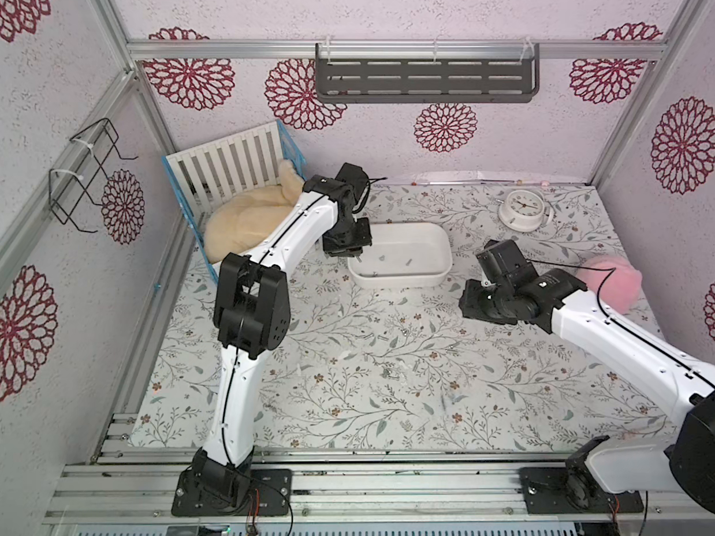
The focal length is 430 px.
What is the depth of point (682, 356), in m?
0.470
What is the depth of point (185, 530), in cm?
73.0
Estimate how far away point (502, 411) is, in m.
0.846
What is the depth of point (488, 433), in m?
0.820
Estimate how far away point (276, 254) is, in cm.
60.4
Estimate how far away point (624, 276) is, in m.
0.918
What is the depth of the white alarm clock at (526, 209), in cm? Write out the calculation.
Actual span ≈ 14.6 cm
Opposite edges: (498, 209), (555, 209)
Apparent span = 555 - 498 = 57 px
Depth = focal length × actual span / apparent span = 430 × 14.6 / 57 = 110.1 cm
